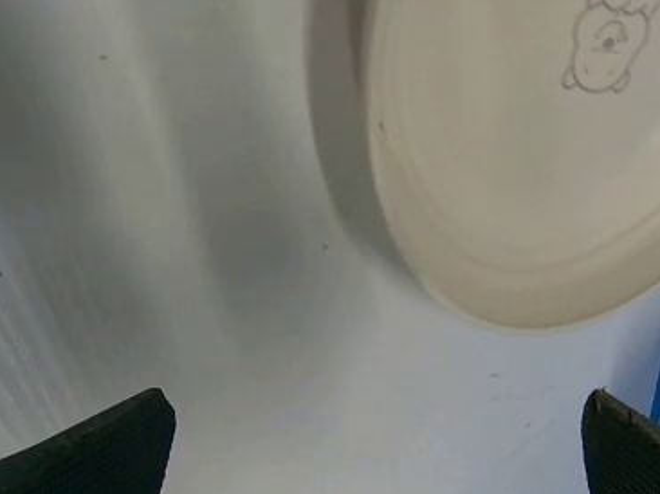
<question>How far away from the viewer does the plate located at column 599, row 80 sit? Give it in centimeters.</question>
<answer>22.7 cm</answer>
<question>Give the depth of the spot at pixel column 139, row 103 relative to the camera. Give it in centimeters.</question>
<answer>16.5 cm</answer>
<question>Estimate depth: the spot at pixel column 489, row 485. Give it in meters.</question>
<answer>0.323 m</answer>
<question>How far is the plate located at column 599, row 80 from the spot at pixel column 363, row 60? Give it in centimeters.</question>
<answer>9.3 cm</answer>
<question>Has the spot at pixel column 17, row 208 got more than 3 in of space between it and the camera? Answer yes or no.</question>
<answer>yes</answer>
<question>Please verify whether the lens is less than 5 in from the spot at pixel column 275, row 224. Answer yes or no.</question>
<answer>no</answer>
